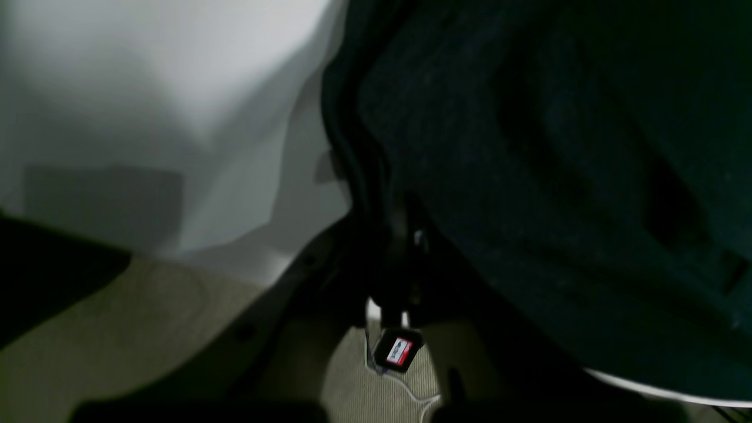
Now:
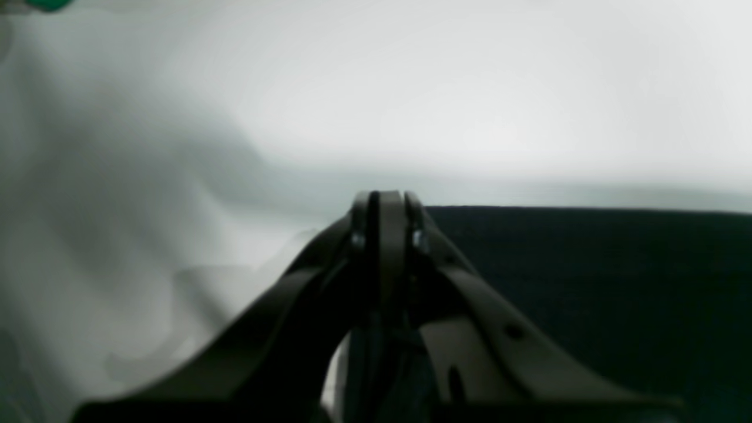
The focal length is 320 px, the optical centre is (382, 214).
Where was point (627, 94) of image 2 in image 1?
out of view
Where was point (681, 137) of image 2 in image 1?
out of view
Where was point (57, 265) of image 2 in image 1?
out of view
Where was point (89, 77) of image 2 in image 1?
out of view
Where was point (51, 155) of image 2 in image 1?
out of view
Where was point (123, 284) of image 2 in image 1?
out of view
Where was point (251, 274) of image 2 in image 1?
out of view
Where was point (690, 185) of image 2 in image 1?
out of view
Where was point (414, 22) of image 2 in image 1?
out of view
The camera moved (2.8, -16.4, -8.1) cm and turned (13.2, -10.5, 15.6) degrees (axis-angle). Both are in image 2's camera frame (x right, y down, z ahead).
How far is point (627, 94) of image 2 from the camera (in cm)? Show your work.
In image 1: out of view, so can't triangulate
Estimated depth ≈ 20.3 cm
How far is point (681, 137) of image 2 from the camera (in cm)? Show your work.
In image 1: out of view, so can't triangulate
Estimated depth ≈ 19.9 cm
